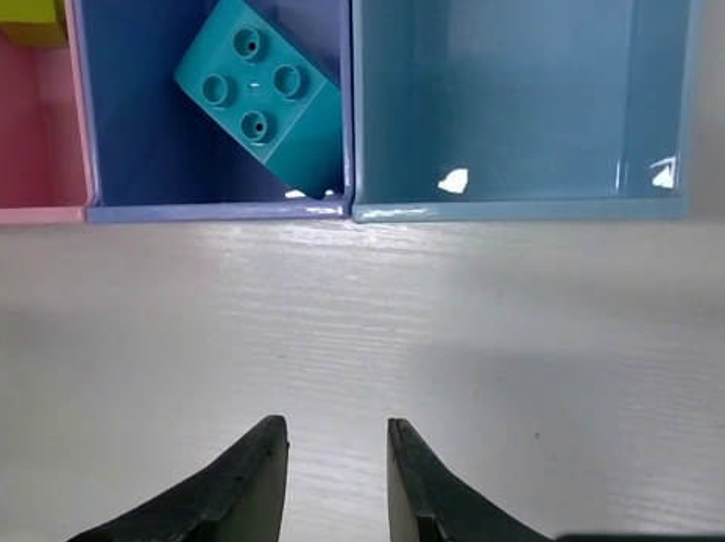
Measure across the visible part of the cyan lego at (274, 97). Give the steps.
Physical size ~ 3.1 cm
Endpoints: (237, 139), (308, 61)
Size in pixels = sqrt((308 - 237)**2 + (139 - 61)**2) = 105 px
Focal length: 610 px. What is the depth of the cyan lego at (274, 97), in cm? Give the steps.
Distance from the camera = focal length * physical size / size in pixels = 610 * 3.1 / 105 = 18.0 cm
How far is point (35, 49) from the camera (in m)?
0.235
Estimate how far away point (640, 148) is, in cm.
19.2
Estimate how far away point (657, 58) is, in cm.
18.6
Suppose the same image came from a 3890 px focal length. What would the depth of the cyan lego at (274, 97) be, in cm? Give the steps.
Distance from the camera = focal length * physical size / size in pixels = 3890 * 3.1 / 105 = 114.8 cm
